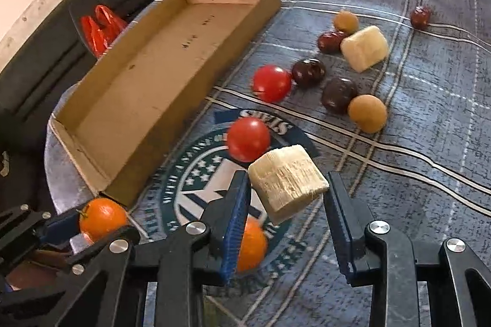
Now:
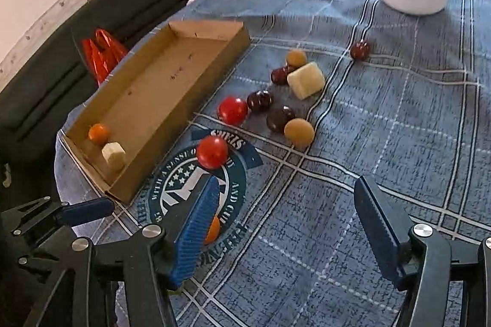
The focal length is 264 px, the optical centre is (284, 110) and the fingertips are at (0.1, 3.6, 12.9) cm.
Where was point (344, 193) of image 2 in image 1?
[436, 193]
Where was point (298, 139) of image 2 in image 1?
[366, 122]
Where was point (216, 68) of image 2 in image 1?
[240, 35]
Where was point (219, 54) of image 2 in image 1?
[244, 18]
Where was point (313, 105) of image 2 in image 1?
[376, 79]
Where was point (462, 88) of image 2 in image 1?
out of view
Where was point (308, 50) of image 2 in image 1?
[358, 14]
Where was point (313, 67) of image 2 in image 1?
[376, 31]
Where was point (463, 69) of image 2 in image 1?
out of view
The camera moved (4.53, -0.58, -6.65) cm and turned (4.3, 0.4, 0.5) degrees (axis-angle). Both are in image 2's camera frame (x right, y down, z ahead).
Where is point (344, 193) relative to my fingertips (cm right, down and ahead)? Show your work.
Same point in image 1: (436, 193)
Lens distortion: too large to triangulate
Depth ~ 20.3 cm
Right of the camera ~ 4.8 cm
Down from the camera ~ 6.7 cm
From the fingertips = (right, down, depth) - fingertips = (4.8, 6.7, 20.3) - (0.1, 3.6, 12.9) = (4.7, 3.1, 7.4) cm
Between the fingers? no
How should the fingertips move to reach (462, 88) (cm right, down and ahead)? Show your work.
Same point in image 1: out of view, so can't triangulate
Depth ~ 23.2 cm
Right of the camera ~ 18.8 cm
Down from the camera ~ -2.3 cm
From the fingertips = (right, down, depth) - fingertips = (18.8, -2.3, 23.2) - (0.1, 3.6, 12.9) = (18.7, -5.9, 10.3) cm
Between the fingers? no
